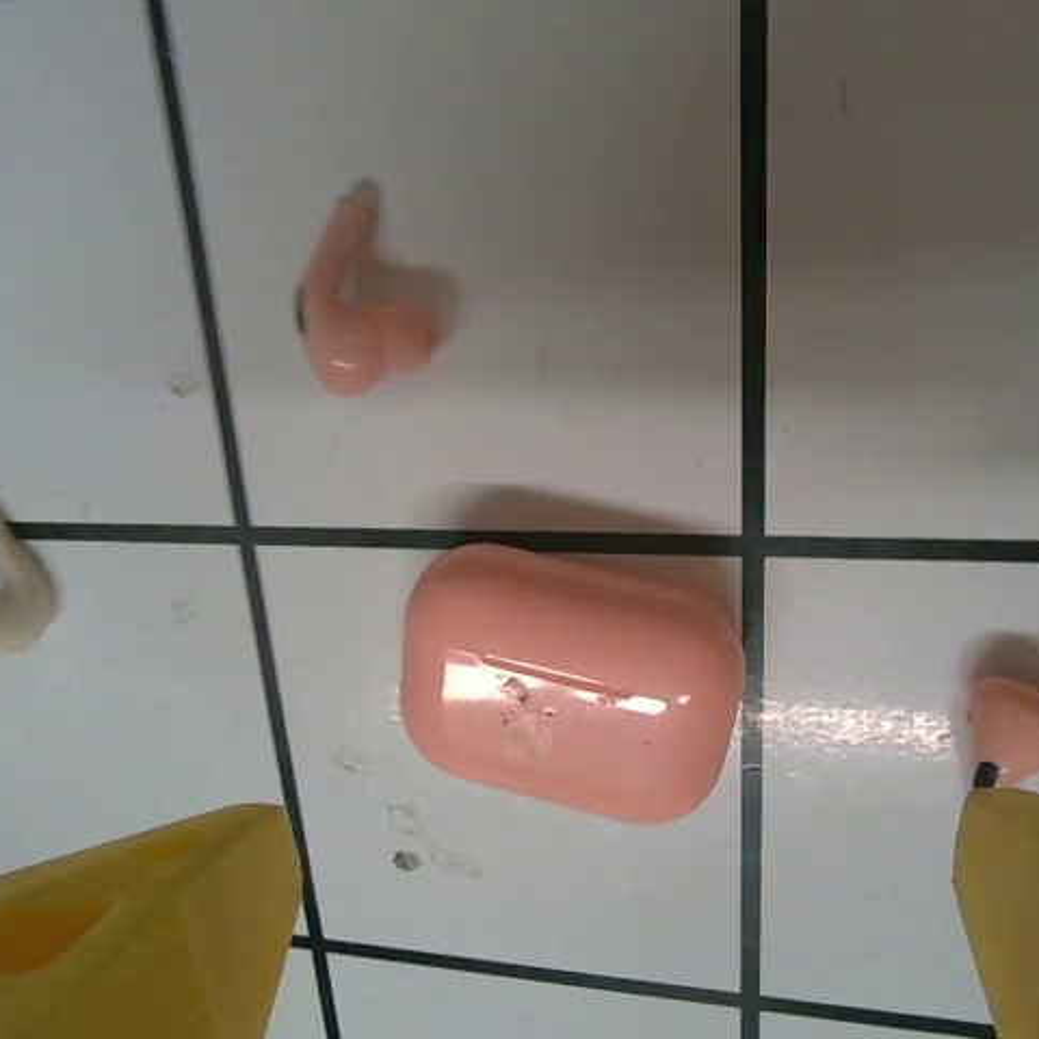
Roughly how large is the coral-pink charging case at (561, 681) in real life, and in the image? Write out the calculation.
Real span ~ 5.7 cm
Opposite edges: (406, 643), (732, 724)
Span in the image = sqrt((732 - 406)**2 + (724 - 643)**2) = 336 px
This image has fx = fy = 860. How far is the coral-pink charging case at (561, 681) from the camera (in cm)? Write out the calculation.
Distance = focal length * real span / span in the image = 860 * 5.7 / 336 = 14.6 cm
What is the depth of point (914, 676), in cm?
15.0
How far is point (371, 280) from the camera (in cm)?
14.9
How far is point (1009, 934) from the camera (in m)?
0.08
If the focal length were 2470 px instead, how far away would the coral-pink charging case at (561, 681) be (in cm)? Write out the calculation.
Distance = focal length * real span / span in the image = 2470 * 5.7 / 336 = 41.9 cm
